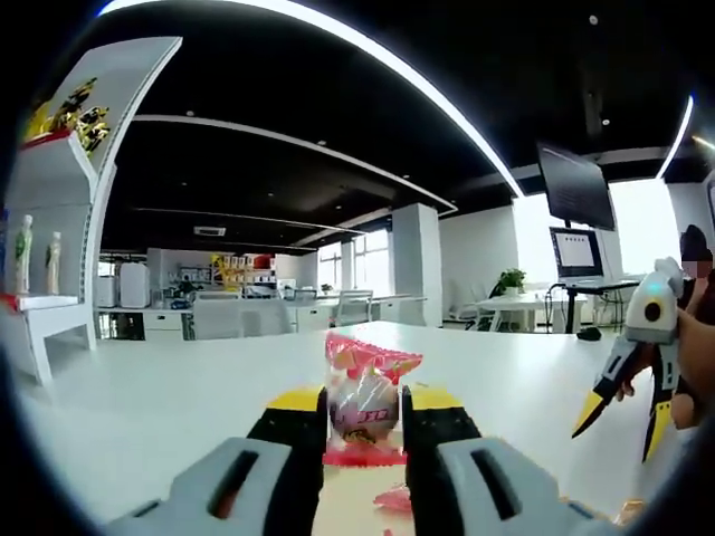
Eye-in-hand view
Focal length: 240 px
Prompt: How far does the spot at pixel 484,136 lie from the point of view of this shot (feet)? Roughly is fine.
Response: 7ft

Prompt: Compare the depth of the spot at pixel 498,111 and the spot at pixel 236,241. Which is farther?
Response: the spot at pixel 236,241

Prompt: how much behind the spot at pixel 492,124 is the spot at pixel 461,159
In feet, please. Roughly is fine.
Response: 3ft

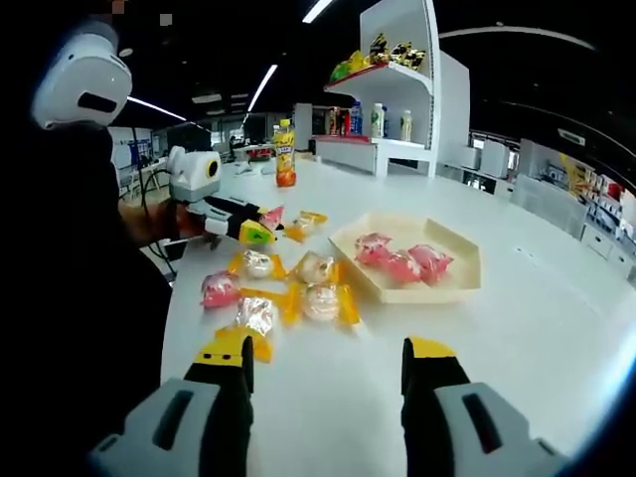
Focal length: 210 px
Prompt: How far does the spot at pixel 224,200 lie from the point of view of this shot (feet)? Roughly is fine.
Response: 1ft

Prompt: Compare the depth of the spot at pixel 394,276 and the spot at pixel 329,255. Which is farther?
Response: the spot at pixel 329,255

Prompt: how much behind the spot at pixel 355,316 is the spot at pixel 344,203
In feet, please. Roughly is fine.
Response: 1ft

